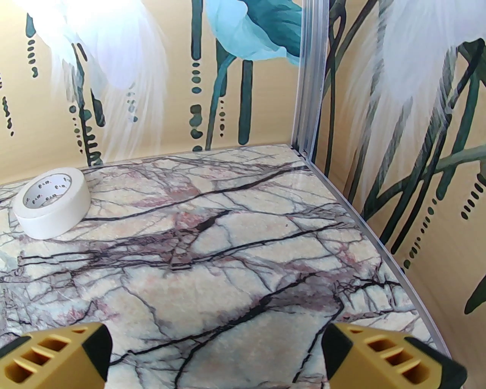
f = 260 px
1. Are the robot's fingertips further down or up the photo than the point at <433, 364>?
up
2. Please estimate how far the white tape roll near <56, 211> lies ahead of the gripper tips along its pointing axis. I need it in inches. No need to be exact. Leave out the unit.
6
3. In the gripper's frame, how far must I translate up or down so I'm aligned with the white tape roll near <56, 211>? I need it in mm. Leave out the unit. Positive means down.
46
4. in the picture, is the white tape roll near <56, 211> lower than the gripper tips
no
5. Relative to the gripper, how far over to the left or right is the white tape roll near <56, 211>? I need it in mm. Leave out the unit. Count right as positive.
-194
